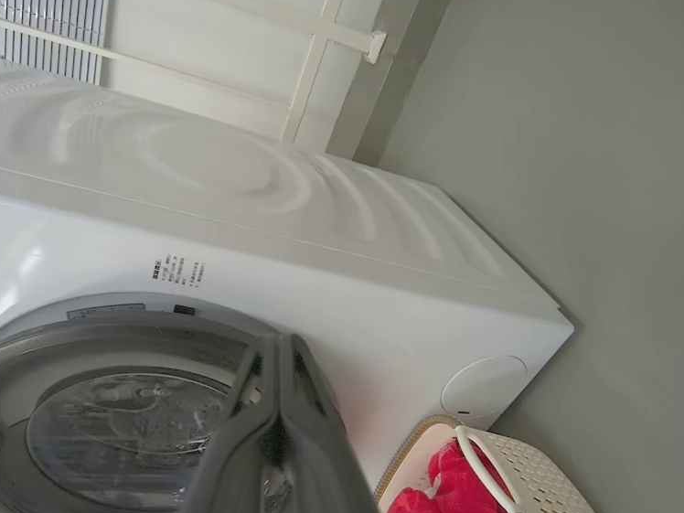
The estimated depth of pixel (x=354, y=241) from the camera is fifty-four centimetres.
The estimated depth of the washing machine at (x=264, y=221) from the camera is fifty centimetres.
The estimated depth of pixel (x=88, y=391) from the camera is forty-four centimetres.
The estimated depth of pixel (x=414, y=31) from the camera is one hundred thirteen centimetres.
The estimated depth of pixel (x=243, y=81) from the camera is one hundred twenty-eight centimetres.
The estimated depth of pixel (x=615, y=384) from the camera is fifty-two centimetres.
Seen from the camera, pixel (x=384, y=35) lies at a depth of one hundred seventeen centimetres.
